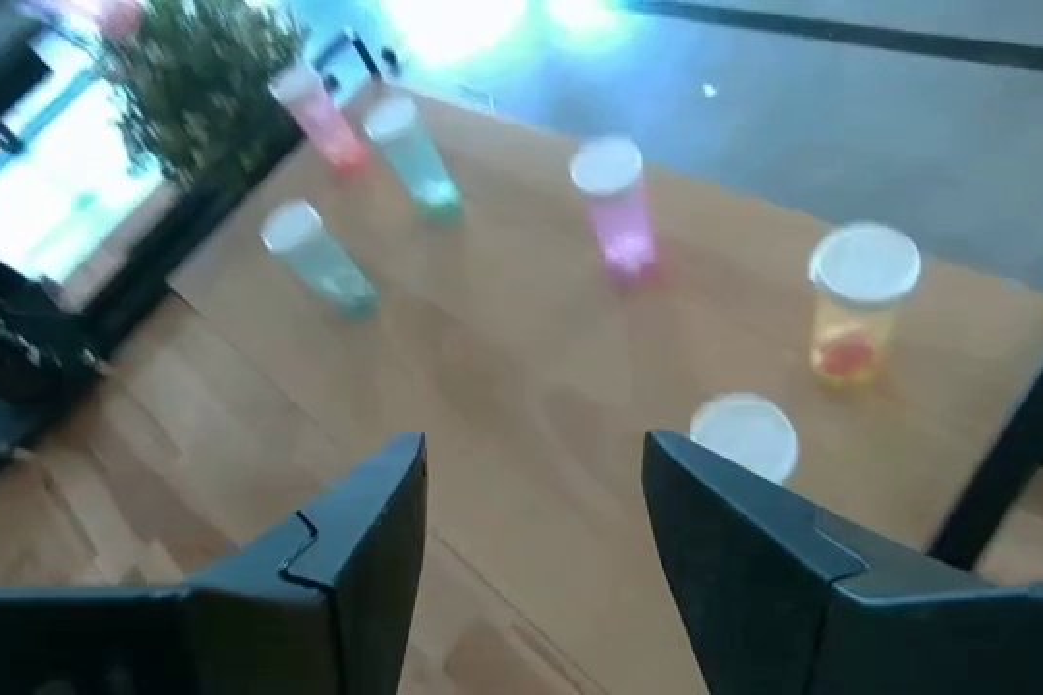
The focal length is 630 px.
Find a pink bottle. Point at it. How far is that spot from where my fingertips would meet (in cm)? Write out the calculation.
Where the fingertips would meet: at (547, 454), depth ≈ 10.9 cm
Pink bottle: at (300, 89), depth ≈ 33.5 cm
Forward = object depth − fingertip depth = 33.5 − 10.9 = 22.6 cm
Right of the fingertips ≈ -11.1 cm
Down from the fingertips ≈ -15.7 cm
Distance = √(forward² + right² + down²) = √(22.6² + (-11.1)² + (-15.7)²) = 29.7 cm
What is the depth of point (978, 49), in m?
1.438
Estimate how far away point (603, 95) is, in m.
1.784
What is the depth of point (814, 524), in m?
0.071
